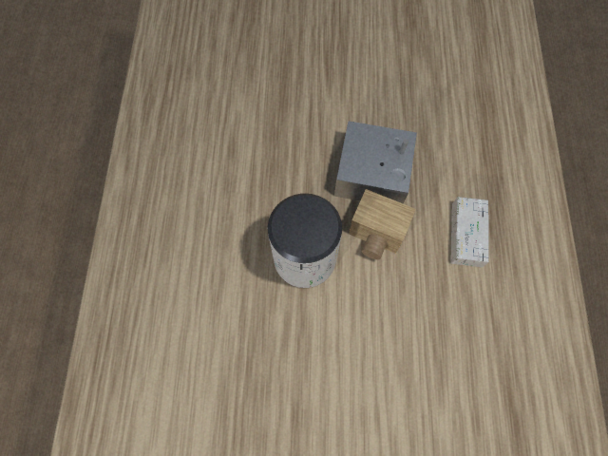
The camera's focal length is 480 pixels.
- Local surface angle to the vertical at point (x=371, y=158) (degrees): 90
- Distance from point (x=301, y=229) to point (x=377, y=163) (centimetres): 15.2
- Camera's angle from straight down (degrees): 21
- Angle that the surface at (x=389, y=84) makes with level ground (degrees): 0
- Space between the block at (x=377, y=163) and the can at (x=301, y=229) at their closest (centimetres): 5.2
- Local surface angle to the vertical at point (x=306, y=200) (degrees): 89
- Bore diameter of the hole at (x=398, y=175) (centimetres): 1.8
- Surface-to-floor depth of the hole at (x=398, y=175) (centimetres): 0.5
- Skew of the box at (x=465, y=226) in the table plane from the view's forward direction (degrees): 8
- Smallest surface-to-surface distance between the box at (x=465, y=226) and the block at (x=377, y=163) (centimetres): 6.1
